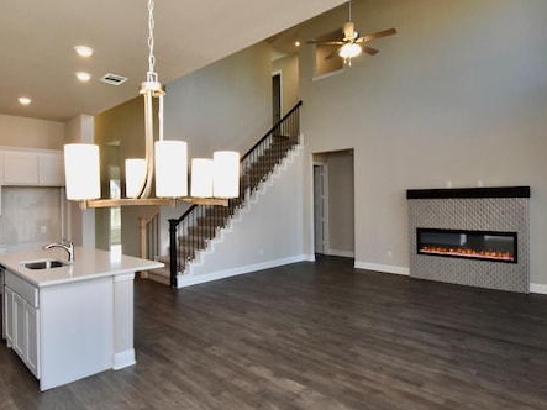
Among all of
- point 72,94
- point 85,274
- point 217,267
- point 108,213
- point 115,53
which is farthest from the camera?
point 108,213

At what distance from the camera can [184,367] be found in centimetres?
336

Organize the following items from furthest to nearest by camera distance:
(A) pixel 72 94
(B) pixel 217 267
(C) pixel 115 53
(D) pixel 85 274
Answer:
(B) pixel 217 267 > (A) pixel 72 94 > (C) pixel 115 53 > (D) pixel 85 274

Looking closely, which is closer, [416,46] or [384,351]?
[384,351]

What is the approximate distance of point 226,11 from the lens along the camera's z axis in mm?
2939

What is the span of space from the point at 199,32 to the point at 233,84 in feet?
18.6

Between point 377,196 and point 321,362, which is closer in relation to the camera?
point 321,362

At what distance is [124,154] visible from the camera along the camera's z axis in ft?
26.2

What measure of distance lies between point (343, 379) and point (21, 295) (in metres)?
2.90

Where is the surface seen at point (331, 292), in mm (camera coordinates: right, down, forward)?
(882, 1351, 6017)

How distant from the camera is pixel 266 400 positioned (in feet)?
9.38

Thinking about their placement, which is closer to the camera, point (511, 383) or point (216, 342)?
point (511, 383)

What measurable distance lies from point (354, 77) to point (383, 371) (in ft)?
19.9

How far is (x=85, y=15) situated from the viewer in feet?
9.40

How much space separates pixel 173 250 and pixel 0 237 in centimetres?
277

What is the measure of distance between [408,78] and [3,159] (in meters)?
7.07

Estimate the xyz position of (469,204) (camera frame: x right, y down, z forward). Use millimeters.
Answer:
(3188, -21, 6459)

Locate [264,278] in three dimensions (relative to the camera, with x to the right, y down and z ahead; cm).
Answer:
(-18, 133, 690)

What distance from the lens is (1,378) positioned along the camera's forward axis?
3071 millimetres

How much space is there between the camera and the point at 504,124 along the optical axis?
625 centimetres

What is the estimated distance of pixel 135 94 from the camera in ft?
16.9

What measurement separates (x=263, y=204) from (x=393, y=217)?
2.54 m

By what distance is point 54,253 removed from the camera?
4.25m
